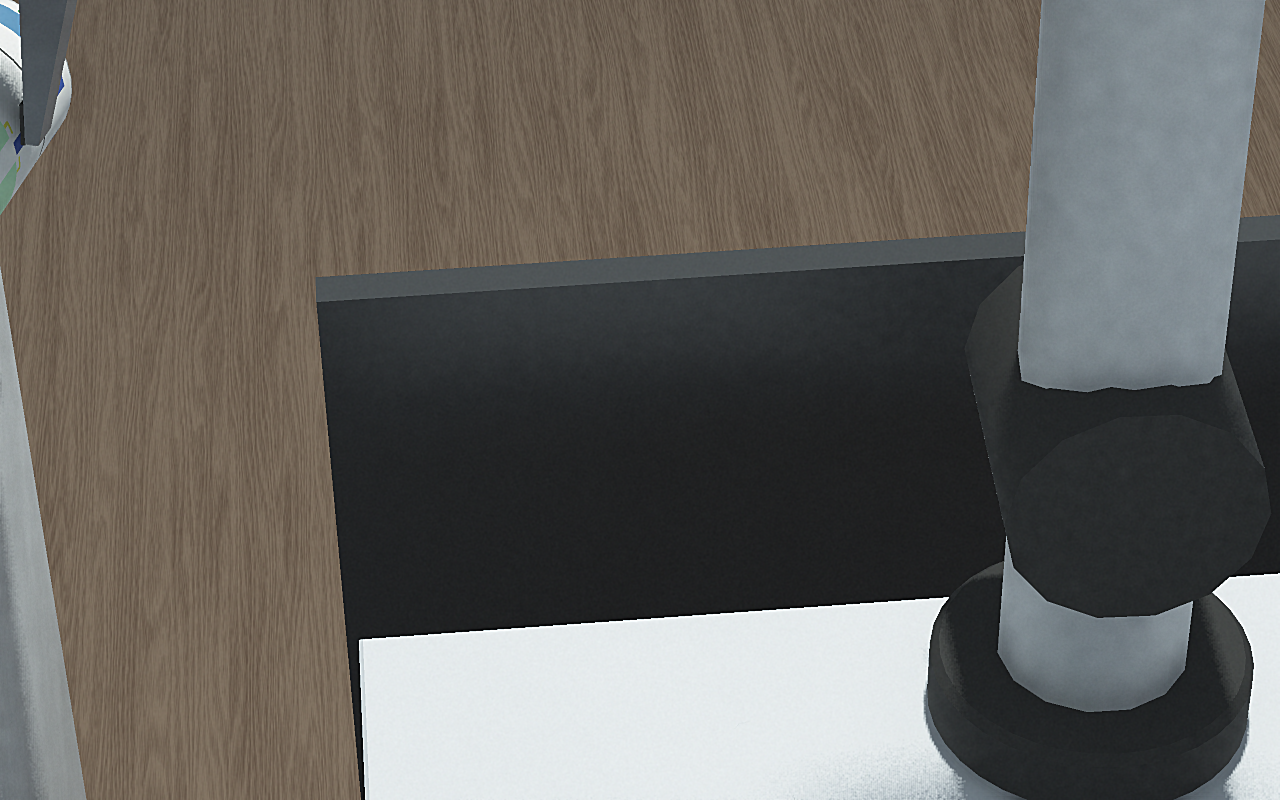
Operator: In terms of distance to the camera, which is greater: the point at [531, 584] or the point at [1001, 752]?
Robot: The point at [531, 584]
Operator: The point at [1006, 574] and the point at [934, 364]: distance?
Robot: 0.21 m
Operator: Please tell me the depth of the point at [951, 582] as seen from the camera.
Robot: 1.72 m
Operator: Please estimate how far the point at [1117, 712] lies from the point at [1001, 752].
Robot: 0.05 m
